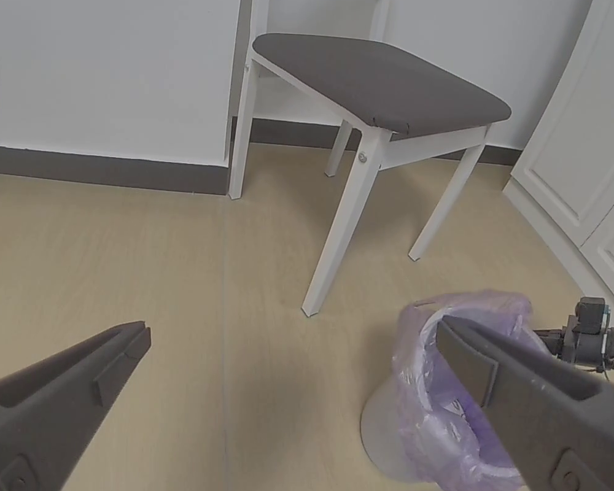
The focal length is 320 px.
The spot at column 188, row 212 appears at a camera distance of 29.5 inches.
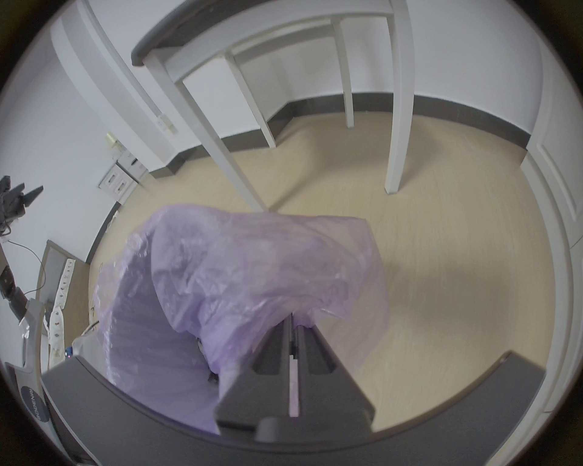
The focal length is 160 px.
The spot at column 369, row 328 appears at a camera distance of 8.9 inches.
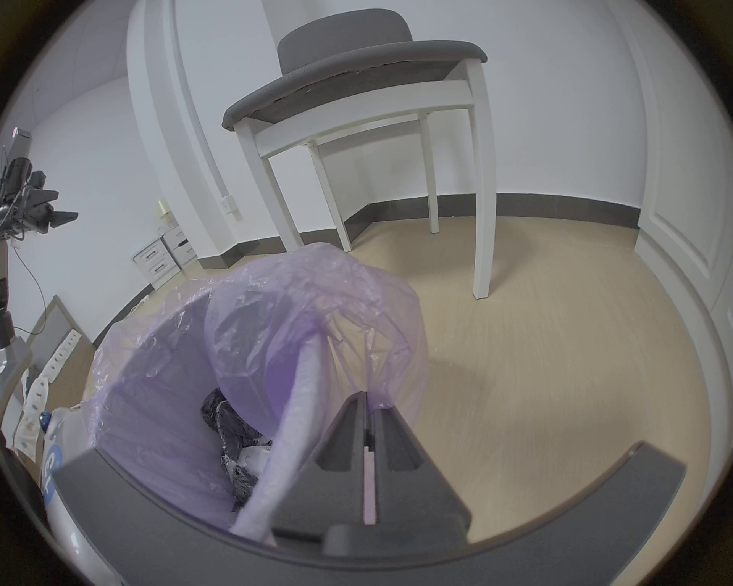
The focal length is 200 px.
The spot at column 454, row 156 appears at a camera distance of 23.9 inches.
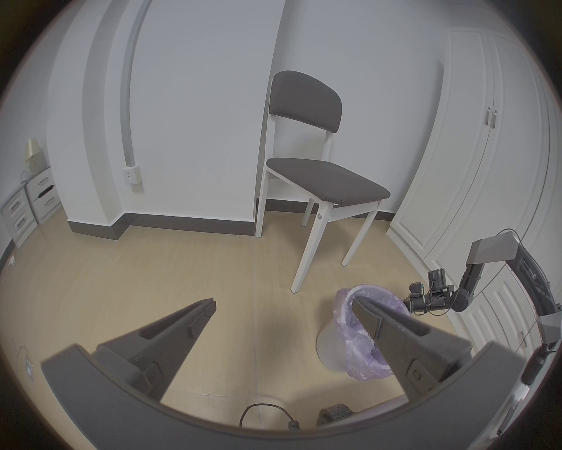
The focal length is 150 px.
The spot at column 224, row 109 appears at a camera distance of 18.7 inches.
